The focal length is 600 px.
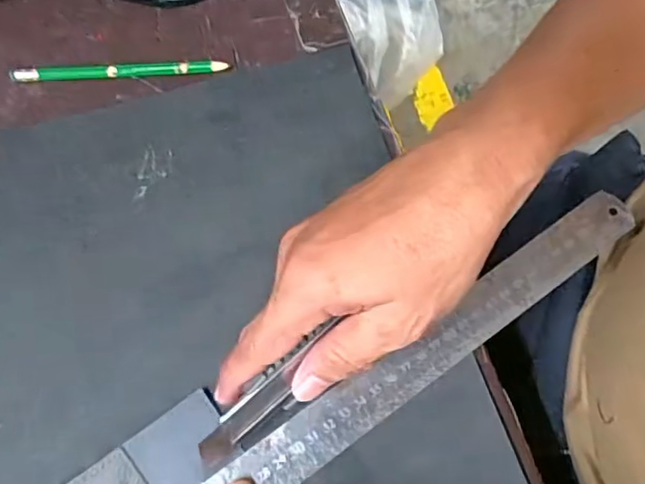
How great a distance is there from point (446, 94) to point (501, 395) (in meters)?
1.063

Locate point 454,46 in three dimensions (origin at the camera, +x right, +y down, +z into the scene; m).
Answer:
(0.292, -0.430, 1.330)

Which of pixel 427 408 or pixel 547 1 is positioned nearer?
pixel 427 408

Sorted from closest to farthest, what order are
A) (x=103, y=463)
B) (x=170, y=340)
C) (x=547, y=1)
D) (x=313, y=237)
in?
(x=313, y=237) < (x=103, y=463) < (x=170, y=340) < (x=547, y=1)

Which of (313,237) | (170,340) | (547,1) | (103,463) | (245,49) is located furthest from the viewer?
(547,1)

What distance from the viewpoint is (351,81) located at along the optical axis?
38.4cm

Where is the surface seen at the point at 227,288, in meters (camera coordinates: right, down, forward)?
(-0.053, 0.026, 0.337)

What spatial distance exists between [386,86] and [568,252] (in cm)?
87.6

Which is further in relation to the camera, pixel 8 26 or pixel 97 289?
pixel 8 26

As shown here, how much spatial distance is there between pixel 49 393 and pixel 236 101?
199 mm

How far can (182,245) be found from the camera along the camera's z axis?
347 mm

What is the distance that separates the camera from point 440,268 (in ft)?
0.798

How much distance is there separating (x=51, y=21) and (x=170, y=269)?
204 millimetres

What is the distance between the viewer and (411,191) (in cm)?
24.7

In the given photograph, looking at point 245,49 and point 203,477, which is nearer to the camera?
point 203,477

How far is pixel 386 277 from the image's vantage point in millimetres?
241

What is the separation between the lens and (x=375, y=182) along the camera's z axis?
260mm

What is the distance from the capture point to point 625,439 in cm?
30.9

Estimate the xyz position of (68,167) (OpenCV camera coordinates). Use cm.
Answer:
(-15.3, -4.5, 36.4)

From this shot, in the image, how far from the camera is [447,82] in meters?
1.298

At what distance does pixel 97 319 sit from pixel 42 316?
1.21 inches

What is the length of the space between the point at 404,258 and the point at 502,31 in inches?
49.88

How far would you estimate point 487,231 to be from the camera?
0.805 feet
